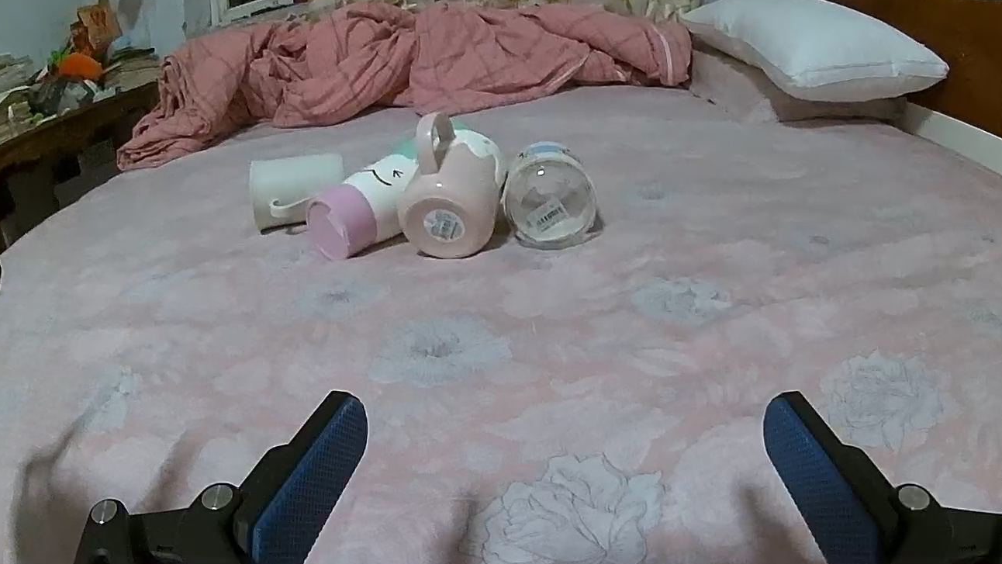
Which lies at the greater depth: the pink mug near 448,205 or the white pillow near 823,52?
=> the white pillow
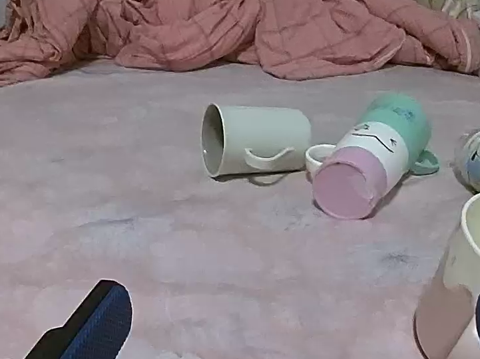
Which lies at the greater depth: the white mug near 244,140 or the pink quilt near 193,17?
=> the pink quilt
